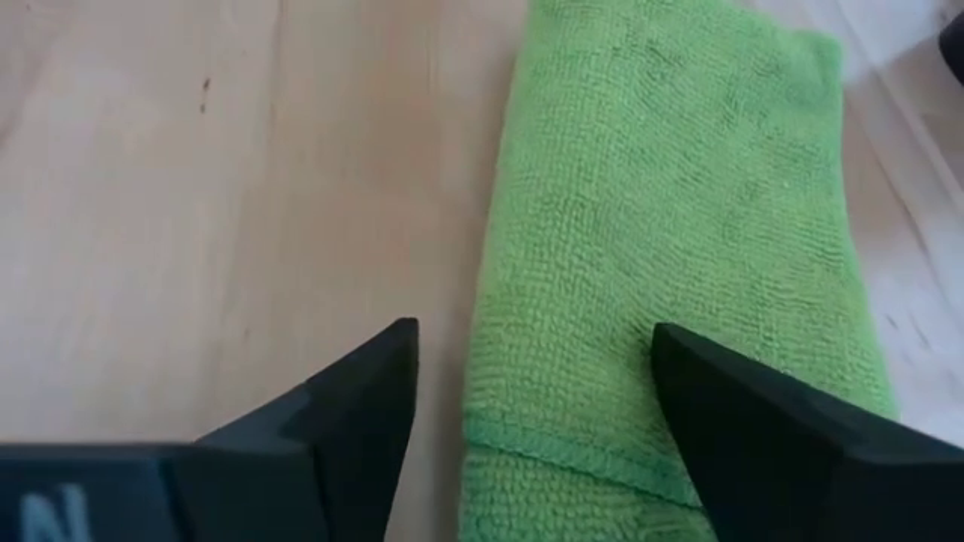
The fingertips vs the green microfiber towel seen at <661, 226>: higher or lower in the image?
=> The fingertips are lower in the image.
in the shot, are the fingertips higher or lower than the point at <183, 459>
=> The fingertips are higher in the shot.
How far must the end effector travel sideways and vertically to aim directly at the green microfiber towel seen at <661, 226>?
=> Shift it 0.035 metres to the right and 0.023 metres up.
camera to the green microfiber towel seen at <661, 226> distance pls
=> Estimated at 0.123 metres.
